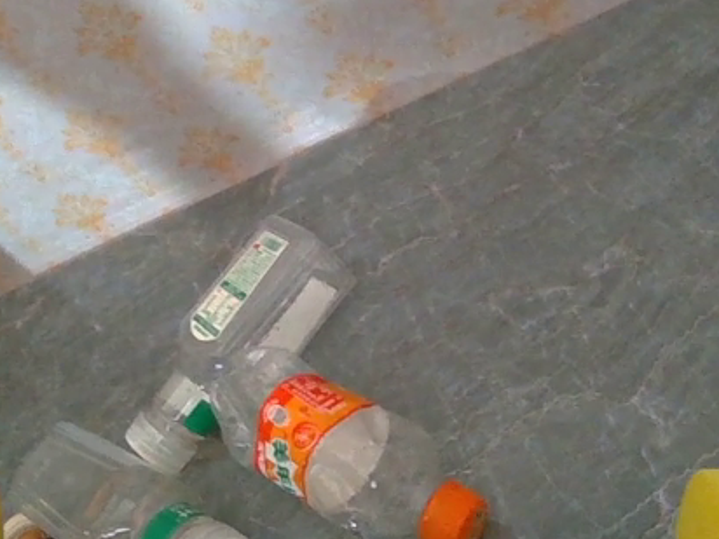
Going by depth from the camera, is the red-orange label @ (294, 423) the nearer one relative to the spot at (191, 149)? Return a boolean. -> true
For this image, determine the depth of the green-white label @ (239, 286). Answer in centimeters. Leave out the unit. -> 40.3
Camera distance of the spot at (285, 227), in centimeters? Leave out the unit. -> 41.6
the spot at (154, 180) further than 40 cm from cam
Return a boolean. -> true
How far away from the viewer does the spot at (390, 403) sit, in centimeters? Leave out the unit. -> 38.0
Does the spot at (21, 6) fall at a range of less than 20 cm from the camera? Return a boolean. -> false
